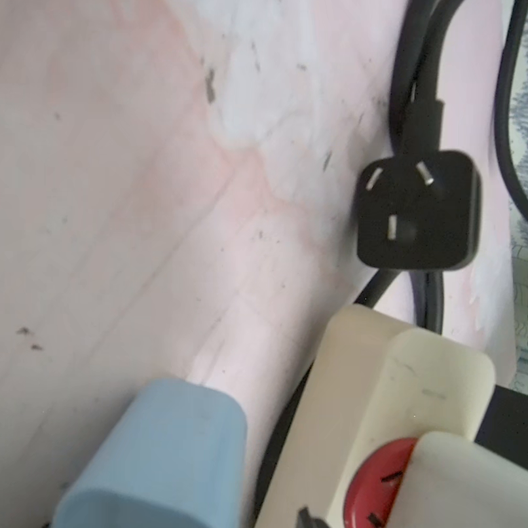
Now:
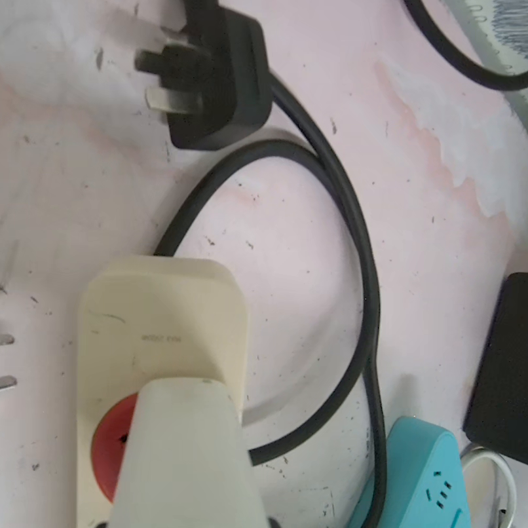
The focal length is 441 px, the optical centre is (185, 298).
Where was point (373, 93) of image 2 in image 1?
hidden
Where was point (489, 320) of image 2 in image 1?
hidden
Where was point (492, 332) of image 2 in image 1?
hidden
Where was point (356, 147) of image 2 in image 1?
hidden
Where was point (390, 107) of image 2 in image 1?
hidden
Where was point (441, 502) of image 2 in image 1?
out of view
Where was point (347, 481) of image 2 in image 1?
out of view
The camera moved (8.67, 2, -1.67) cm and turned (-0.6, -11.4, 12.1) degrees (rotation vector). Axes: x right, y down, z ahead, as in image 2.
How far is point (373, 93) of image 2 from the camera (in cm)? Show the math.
In image 1: hidden, so can't triangulate
Depth ≈ 22.8 cm
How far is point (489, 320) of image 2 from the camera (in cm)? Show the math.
In image 1: hidden, so can't triangulate
Depth ≈ 37.0 cm
